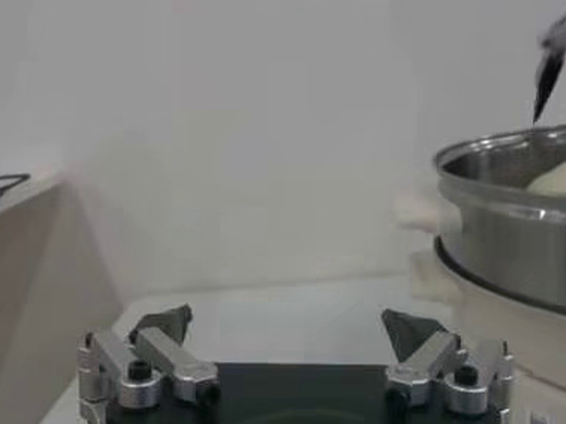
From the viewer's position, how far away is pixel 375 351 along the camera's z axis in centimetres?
53.8

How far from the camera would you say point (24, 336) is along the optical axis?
0.779m

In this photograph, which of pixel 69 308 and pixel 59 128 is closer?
pixel 59 128

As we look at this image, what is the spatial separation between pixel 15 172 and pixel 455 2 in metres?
0.645

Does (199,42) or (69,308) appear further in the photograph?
(69,308)

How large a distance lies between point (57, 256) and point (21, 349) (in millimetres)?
179

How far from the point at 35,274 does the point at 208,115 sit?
367 millimetres

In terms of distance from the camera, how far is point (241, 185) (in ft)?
2.292

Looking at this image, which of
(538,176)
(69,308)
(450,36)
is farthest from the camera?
(69,308)

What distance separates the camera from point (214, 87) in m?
0.663

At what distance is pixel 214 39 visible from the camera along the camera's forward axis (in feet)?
2.120

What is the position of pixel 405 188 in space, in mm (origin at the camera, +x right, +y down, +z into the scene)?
(169, -33, 688)

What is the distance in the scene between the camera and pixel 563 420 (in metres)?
0.322

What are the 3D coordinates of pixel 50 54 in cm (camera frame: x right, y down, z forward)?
(-31.9, -21.5, 65.9)

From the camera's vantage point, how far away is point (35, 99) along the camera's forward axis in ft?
2.221

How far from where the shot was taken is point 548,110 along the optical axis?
653 millimetres

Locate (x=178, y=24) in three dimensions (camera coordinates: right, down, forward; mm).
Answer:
(-139, -248, 643)

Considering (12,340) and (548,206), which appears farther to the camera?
(12,340)

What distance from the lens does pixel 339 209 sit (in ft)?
2.299

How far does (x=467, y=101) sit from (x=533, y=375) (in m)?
0.413

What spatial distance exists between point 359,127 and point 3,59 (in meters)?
0.498

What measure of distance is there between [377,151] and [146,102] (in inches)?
12.69

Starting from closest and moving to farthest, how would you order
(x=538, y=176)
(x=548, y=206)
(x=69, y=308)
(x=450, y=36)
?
(x=548, y=206), (x=538, y=176), (x=450, y=36), (x=69, y=308)
